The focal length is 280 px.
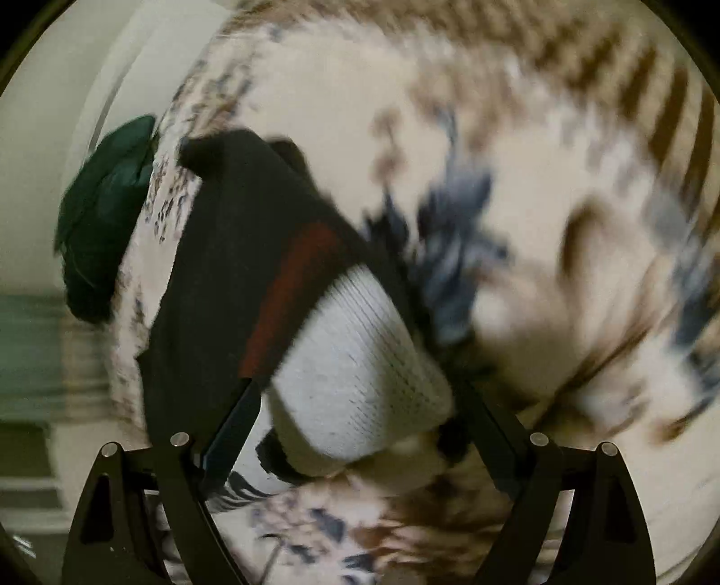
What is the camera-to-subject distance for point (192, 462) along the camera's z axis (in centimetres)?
6.3

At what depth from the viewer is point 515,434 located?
7.0cm

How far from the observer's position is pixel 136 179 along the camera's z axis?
0.717 metres

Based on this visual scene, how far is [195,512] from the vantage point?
0.136ft

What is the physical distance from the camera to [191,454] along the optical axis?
0.211ft

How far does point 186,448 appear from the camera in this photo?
6.5cm

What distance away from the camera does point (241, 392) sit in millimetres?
99

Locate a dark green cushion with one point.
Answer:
(104,224)

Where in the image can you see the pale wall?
[54, 112]
